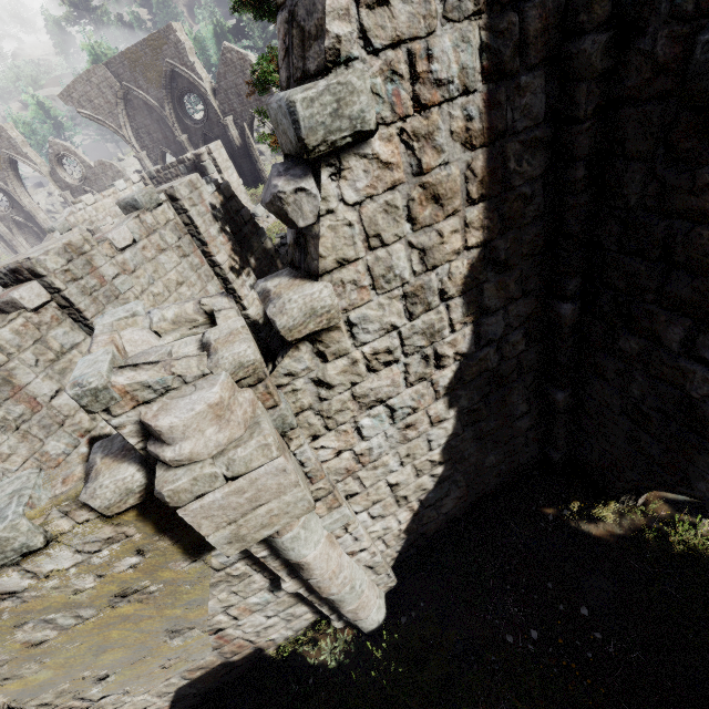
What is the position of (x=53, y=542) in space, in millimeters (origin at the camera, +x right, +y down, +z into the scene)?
(-3090, 1929, 3643)

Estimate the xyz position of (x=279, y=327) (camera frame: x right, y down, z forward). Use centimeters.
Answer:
(-70, -25, 332)

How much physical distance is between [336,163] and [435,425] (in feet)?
12.1

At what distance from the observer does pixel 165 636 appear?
202 inches

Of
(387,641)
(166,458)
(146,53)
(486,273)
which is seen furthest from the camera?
(146,53)

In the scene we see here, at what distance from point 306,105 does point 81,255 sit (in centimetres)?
655

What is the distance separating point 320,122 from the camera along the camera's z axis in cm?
265

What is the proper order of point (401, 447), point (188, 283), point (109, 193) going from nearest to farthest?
1. point (401, 447)
2. point (188, 283)
3. point (109, 193)

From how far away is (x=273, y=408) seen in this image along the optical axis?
11.5 ft

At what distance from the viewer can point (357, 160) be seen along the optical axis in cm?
298

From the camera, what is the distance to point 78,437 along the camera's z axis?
686 cm

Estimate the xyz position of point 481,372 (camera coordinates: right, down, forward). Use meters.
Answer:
(1.78, 0.26, 4.98)

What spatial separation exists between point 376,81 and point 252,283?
10.0 meters

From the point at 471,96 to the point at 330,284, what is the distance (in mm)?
2034

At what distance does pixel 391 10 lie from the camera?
2580 mm

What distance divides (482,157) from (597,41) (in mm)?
1174

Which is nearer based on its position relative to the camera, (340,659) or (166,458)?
(166,458)

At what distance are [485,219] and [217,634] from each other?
7095 mm

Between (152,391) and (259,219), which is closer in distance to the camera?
(152,391)

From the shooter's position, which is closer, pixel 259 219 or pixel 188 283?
pixel 188 283

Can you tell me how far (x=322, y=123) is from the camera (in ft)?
8.71

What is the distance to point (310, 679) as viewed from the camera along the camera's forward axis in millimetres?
6145

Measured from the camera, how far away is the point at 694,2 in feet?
8.39
